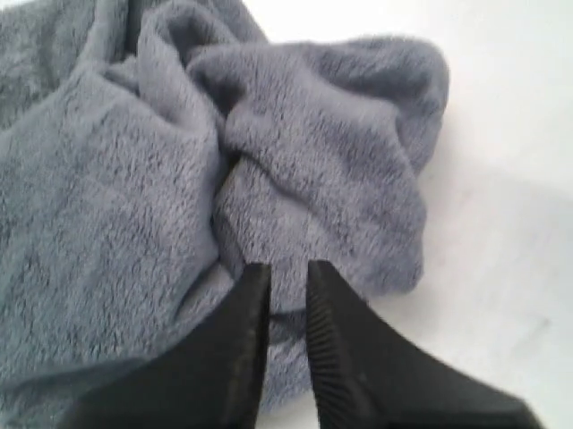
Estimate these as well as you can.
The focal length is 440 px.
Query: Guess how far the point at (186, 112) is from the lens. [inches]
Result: Estimated at 8.2 in.
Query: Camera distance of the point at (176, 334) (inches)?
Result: Its depth is about 7.2 in.
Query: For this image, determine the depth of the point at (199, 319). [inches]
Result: It's 7.5 in away.
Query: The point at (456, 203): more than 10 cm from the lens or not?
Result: Yep
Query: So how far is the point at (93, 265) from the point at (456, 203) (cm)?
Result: About 18.5 cm apart.
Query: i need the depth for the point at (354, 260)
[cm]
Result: Looks like 18.9 cm.
